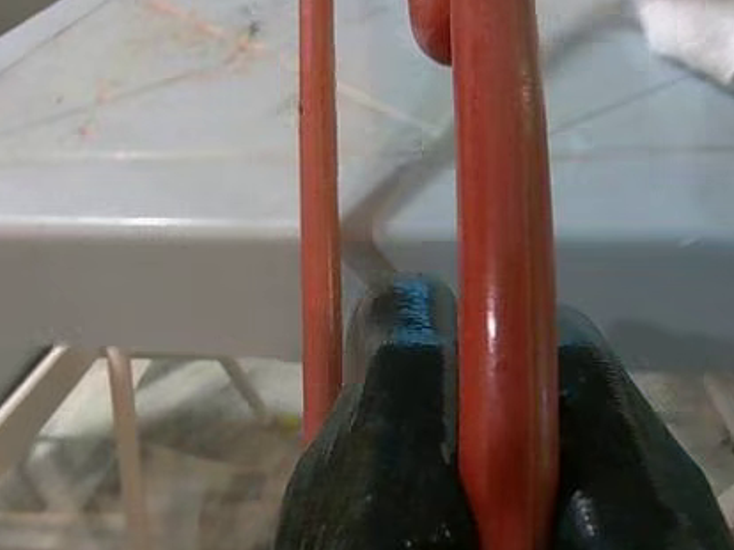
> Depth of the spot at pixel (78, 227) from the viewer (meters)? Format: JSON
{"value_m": 0.165}
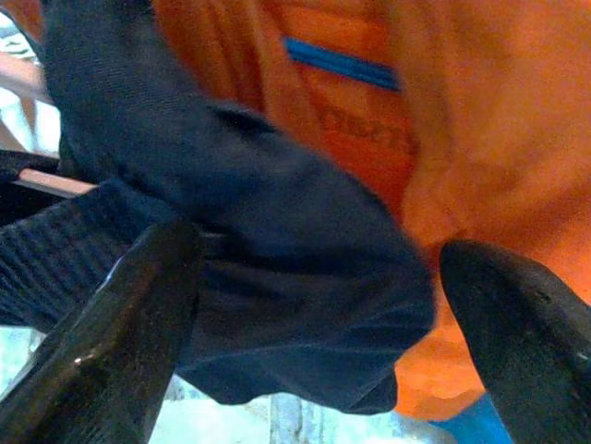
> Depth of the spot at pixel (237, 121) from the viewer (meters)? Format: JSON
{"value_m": 0.093}
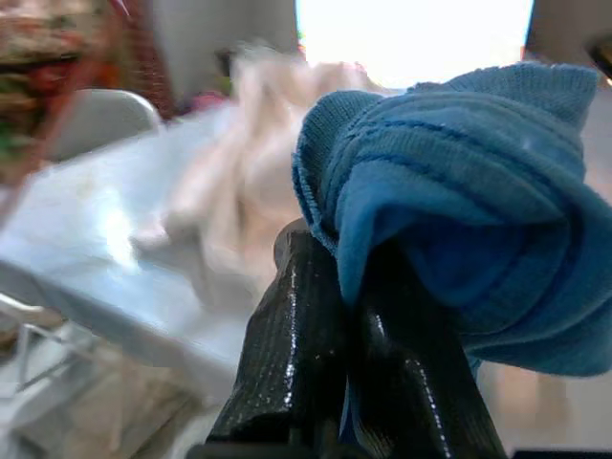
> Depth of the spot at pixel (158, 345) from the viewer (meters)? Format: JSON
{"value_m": 0.230}
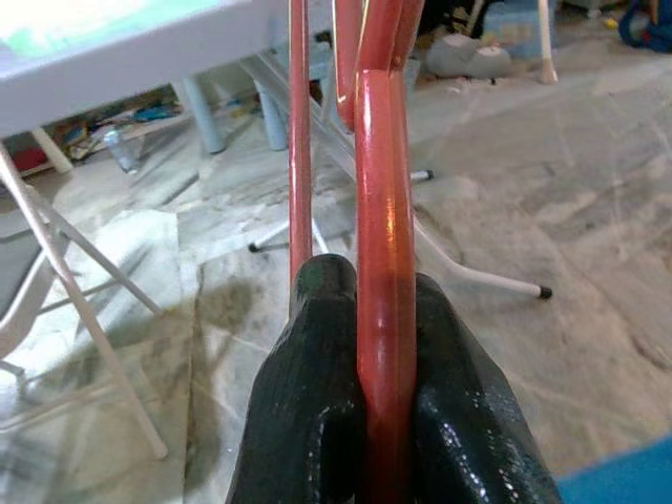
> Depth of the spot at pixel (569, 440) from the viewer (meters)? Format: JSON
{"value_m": 0.742}
